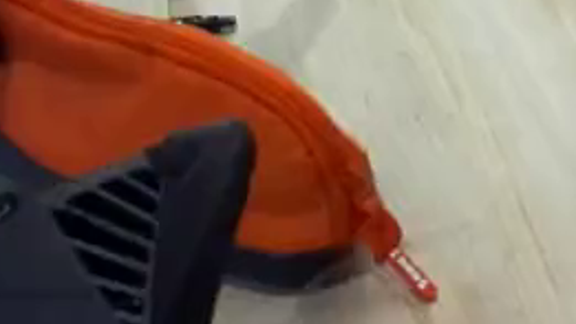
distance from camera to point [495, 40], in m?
Roughly 0.454 metres from the viewpoint.

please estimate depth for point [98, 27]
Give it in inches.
That's 14.4 inches.

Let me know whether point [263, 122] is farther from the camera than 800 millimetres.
no

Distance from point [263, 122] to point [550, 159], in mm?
Best guess: 151 millimetres.

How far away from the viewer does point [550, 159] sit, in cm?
I'd estimate 38.7 centimetres.

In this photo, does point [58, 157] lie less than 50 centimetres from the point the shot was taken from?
yes

